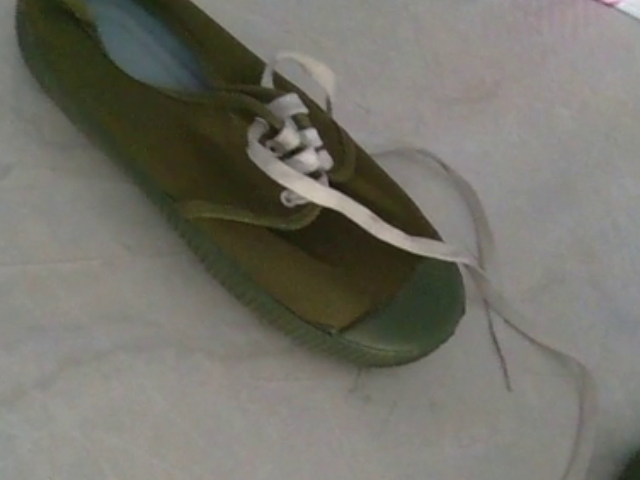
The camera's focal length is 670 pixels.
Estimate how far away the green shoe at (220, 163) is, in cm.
29.2
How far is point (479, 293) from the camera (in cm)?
39.0
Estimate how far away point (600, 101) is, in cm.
48.5
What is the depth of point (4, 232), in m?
0.301
